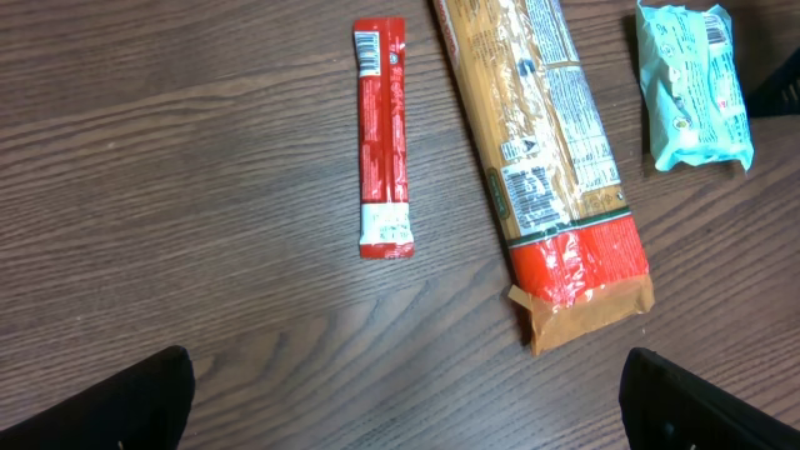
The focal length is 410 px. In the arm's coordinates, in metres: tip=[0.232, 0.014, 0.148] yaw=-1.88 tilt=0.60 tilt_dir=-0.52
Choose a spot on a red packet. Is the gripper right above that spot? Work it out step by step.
Red packet: at (388, 239)
Going straight down, the gripper lands at: (362, 312)
Offset right in the picture ≈ 0.014 m
Offset up in the picture ≈ 0.044 m
Picture right, in the arm's axes = (cos(yaw), sin(yaw)) = (cos(-1.88), sin(-1.88)) = (-0.304, -0.953)
Picture up, in the arm's axes = (-sin(yaw), cos(yaw)) = (0.953, -0.304)
Move = offset right × picture right + offset up × picture up = 0.014 × (-0.304, -0.953) + 0.044 × (0.953, -0.304) = (0.038, -0.027) m
Target = tip + move = (0.232, 0.014) + (0.038, -0.027) = (0.270, -0.013) m
Length of the move = √(0.038² + (-0.027)²) = 0.047 m
Lined up (within 0.02 m)? 0.047 ≥ 0.02, so no
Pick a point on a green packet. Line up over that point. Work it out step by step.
Green packet: at (690, 81)
Going straight down, the gripper lands at: (362, 312)
Offset right in the picture ≈ 0.216 m
Offset up in the picture ≈ 0.155 m
Picture right, in the arm's axes = (cos(yaw), sin(yaw)) = (cos(-1.88), sin(-1.88)) = (-0.304, -0.953)
Picture up, in the arm's axes = (-sin(yaw), cos(yaw)) = (0.953, -0.304)
Move = offset right × picture right + offset up × picture up = 0.216 × (-0.304, -0.953) + 0.155 × (0.953, -0.304) = (0.082, -0.253) m
Target = tip + move = (0.232, 0.014) + (0.082, -0.253) = (0.314, -0.239) m
Length of the move = √(0.082² + (-0.253)²) = 0.266 m
Lined up before moving (within 0.02 m)? 0.266 ≥ 0.02, so no
